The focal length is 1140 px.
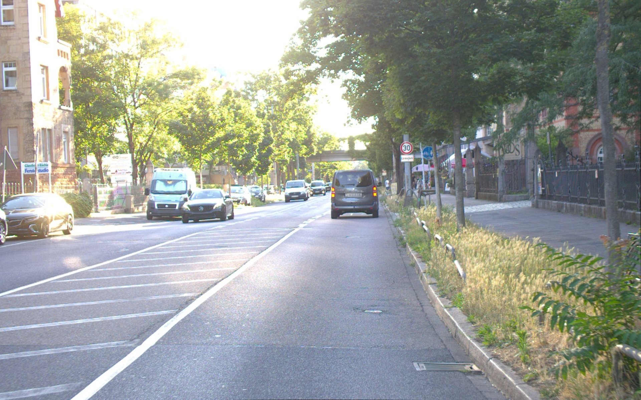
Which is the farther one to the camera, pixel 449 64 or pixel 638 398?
pixel 449 64

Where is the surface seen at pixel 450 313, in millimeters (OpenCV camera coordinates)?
(1499, 1327, 12955)

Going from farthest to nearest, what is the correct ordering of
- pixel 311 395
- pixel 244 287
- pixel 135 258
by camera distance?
pixel 135 258, pixel 244 287, pixel 311 395

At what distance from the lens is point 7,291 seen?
16379 mm

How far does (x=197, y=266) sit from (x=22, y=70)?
49877 millimetres

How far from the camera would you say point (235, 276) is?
18364 millimetres

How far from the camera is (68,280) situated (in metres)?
18.1

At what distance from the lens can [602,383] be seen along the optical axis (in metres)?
6.70

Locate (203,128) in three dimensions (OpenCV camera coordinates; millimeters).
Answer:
(-6948, -4022, 68950)

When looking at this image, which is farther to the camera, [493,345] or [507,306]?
[507,306]

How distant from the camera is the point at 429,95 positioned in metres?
21.6

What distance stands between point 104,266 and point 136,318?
8334mm

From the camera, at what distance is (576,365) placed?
6.75 m

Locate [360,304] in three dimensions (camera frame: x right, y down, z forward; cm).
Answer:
(53, 136, 1437)

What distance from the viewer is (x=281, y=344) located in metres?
10.9

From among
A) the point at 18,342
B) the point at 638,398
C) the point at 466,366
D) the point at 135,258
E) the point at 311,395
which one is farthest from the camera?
the point at 135,258

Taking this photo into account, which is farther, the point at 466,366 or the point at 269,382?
the point at 466,366

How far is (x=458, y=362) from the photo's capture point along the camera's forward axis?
1017 centimetres

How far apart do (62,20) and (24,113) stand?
24.8 feet

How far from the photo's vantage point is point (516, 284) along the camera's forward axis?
13782 millimetres

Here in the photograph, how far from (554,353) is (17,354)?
15.4 feet

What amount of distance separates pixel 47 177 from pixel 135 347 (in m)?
53.4

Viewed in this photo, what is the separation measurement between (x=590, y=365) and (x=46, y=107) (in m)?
58.6
